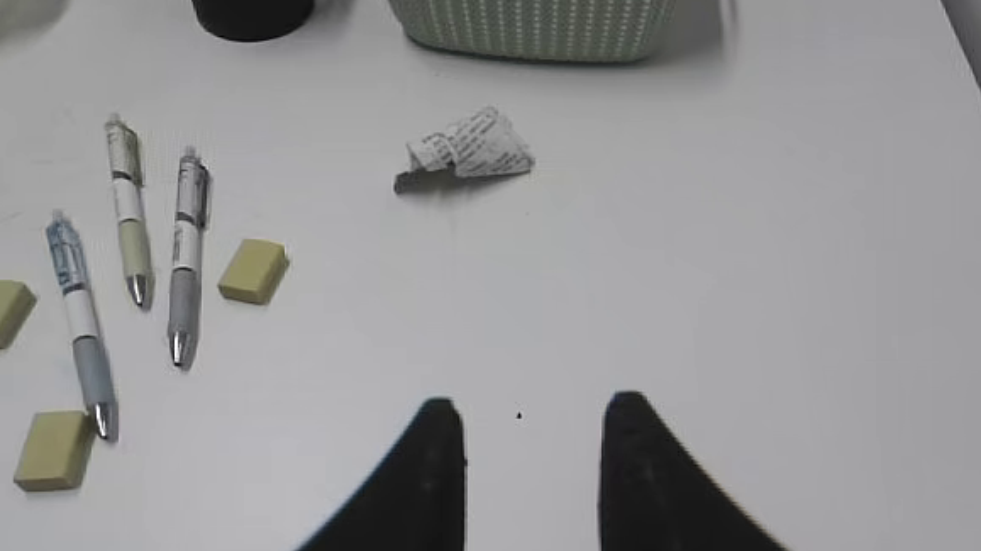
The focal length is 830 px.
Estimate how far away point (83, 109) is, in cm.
47.9
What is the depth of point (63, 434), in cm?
34.6
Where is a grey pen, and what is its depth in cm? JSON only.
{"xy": [65, 248], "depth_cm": 40.9}
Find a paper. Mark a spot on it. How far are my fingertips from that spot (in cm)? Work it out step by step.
Where the fingertips would meet: pixel (537, 464), depth ≈ 12.1 cm
Paper: pixel (476, 146), depth ≈ 43.9 cm
Ahead = object depth − fingertip depth = 43.9 − 12.1 = 31.8 cm
Right of the fingertips ≈ -3.5 cm
Down from the fingertips ≈ -10.1 cm
Distance = √(ahead² + right² + down²) = √(31.8² + (-3.5)² + (-10.1)²) = 33.5 cm
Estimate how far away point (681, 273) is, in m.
0.415
